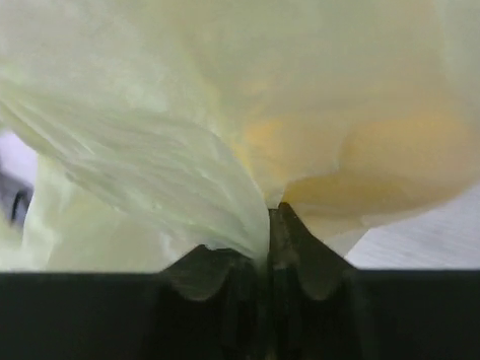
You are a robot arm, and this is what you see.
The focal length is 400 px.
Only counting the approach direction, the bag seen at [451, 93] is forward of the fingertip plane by 9.5 cm.
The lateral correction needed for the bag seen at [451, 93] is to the right.
